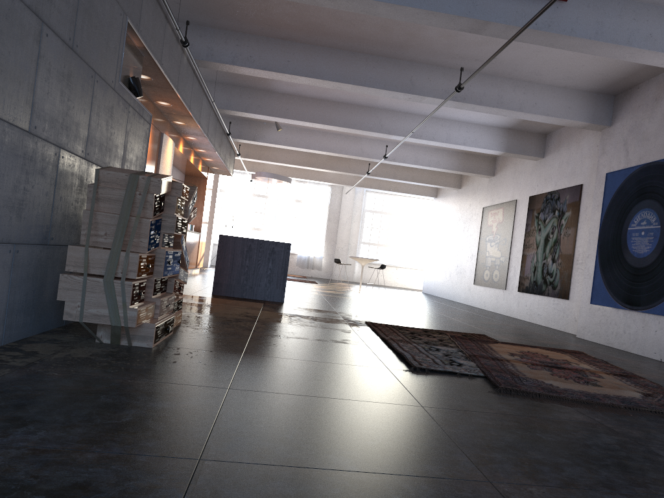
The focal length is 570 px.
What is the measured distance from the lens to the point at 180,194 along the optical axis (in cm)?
460

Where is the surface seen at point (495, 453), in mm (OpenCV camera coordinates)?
(625, 864, 2584)

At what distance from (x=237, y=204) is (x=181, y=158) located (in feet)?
36.3

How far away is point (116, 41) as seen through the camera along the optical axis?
4.95 metres

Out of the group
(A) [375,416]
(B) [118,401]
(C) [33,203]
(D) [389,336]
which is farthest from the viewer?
(D) [389,336]

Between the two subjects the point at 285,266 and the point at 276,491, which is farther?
the point at 285,266

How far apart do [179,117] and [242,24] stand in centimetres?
179

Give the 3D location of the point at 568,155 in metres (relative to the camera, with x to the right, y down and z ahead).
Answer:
(4.09, -2.04, 11.09)

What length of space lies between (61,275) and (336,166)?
14.1 m

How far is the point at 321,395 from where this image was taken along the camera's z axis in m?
3.27

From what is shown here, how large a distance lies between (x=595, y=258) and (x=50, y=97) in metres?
8.09

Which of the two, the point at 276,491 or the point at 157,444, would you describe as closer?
the point at 276,491

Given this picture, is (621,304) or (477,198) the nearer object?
(621,304)

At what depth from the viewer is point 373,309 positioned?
10.1 meters

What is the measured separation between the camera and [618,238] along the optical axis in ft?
28.5

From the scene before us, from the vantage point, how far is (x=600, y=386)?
182 inches

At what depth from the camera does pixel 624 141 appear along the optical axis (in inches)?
349

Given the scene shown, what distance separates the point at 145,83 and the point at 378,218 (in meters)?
16.7

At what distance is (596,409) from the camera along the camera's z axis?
12.6ft

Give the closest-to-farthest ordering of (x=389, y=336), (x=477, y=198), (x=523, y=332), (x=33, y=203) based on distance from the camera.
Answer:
(x=33, y=203) < (x=389, y=336) < (x=523, y=332) < (x=477, y=198)

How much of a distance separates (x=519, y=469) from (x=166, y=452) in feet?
4.68

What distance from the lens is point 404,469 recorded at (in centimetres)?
224

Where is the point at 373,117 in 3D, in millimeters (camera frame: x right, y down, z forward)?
(338, -2949, 11716)
